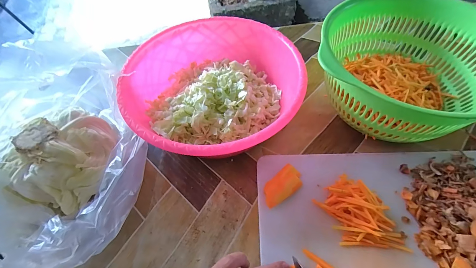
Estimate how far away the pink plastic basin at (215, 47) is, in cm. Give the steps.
Opposite edges: (116, 87), (306, 87)
Actual span ≈ 28.1 cm
Apparent span = 306 - 116 = 190 px
Focal length ≈ 240 px
Depth = focal length · actual span / apparent span = 240 · 28.1 / 190 = 35.5 cm
